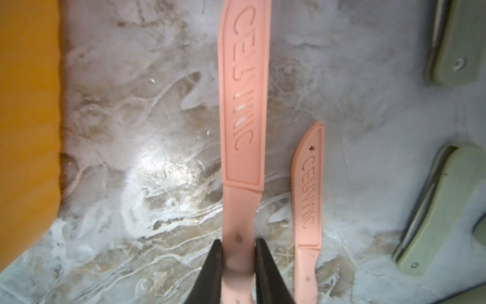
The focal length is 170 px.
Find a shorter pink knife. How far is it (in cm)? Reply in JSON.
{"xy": [309, 189], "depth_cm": 11.3}
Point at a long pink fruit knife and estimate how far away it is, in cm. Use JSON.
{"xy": [244, 105], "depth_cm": 7.2}
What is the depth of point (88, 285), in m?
0.14
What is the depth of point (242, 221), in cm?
8.3
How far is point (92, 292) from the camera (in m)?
0.14
